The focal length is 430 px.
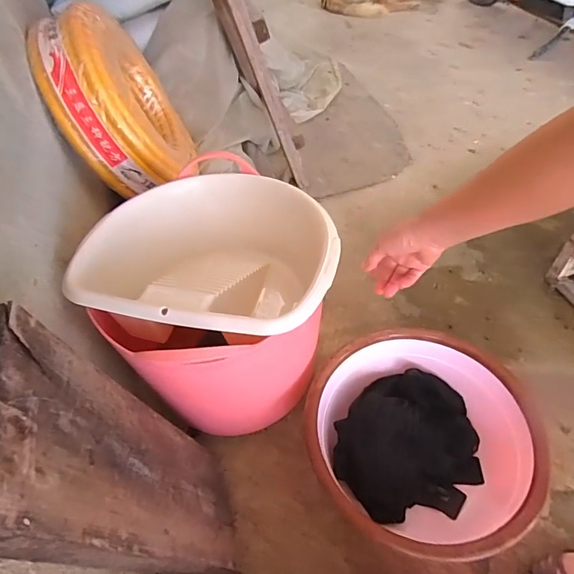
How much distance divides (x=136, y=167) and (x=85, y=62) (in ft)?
0.763

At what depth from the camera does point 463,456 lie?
0.842 meters

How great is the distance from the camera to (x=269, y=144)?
159.0cm

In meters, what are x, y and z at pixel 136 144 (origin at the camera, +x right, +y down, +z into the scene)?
(-0.342, -0.325, 0.967)

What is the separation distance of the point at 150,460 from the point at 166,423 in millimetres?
110

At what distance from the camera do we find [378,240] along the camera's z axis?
4.412ft

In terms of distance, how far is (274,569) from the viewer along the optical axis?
2.536 feet

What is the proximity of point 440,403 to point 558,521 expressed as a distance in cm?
27.4

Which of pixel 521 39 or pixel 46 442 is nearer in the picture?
pixel 46 442

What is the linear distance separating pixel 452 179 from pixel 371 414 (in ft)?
3.094

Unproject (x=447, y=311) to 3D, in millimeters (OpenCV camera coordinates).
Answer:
(423, 64, 1135)

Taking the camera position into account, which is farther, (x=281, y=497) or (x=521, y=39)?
(x=521, y=39)

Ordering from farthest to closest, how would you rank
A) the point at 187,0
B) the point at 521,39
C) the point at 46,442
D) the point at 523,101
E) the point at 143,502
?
1. the point at 521,39
2. the point at 523,101
3. the point at 187,0
4. the point at 143,502
5. the point at 46,442

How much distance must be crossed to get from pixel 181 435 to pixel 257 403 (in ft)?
0.704

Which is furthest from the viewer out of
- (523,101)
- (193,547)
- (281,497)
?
(523,101)

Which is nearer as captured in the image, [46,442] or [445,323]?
[46,442]

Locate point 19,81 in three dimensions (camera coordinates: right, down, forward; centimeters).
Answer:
(-53.7, -41.2, 84.6)

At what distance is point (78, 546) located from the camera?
0.446m

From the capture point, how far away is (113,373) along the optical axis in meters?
0.823

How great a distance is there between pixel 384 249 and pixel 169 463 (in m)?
0.461

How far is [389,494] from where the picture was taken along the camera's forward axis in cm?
82.5

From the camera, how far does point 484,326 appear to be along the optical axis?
1.091 metres

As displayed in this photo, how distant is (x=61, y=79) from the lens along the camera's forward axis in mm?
900
